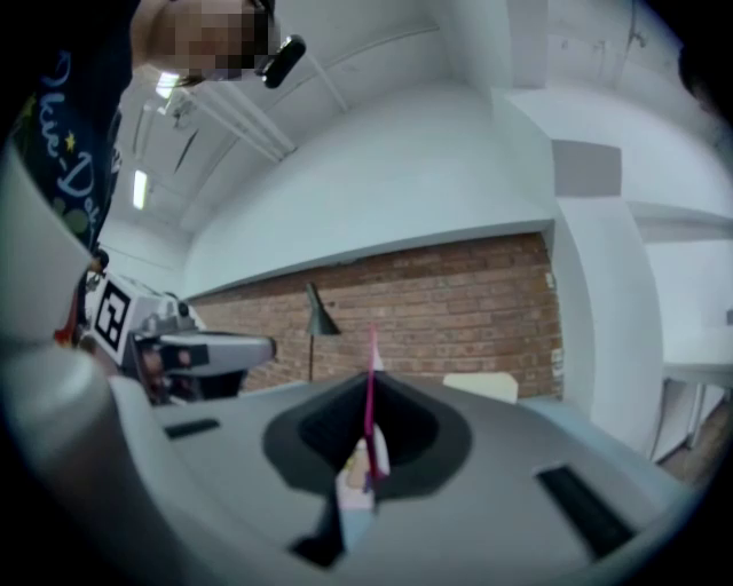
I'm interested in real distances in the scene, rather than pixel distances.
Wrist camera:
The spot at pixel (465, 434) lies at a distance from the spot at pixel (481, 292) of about 728 mm.
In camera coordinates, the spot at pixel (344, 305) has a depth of 886 mm.
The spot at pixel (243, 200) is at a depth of 1711 mm.
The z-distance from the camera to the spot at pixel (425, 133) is 802 mm.
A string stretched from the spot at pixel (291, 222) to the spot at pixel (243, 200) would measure 1351 mm.
